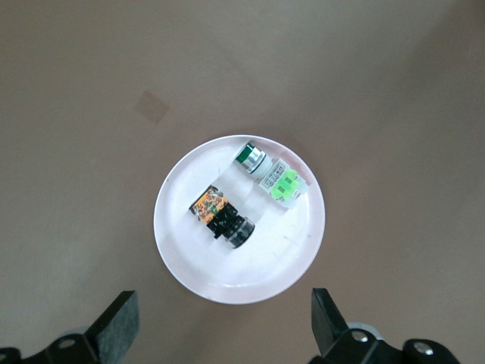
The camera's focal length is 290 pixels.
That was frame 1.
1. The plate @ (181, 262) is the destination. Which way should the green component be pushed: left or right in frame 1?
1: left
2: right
1
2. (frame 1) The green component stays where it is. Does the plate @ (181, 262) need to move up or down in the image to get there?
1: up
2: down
1
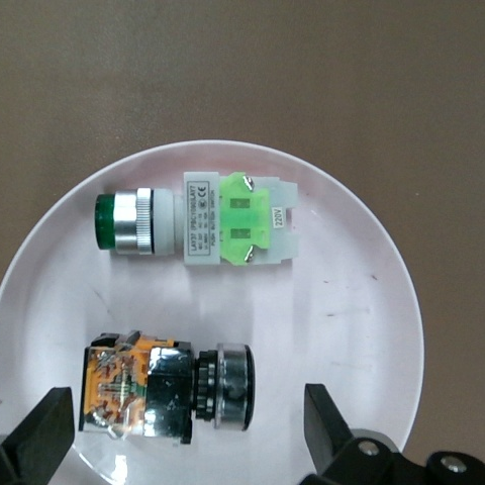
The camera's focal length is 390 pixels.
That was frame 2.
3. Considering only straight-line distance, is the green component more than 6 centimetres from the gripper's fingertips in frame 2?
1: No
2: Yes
2
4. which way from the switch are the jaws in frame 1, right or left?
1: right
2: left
1
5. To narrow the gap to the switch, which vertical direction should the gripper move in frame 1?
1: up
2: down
1
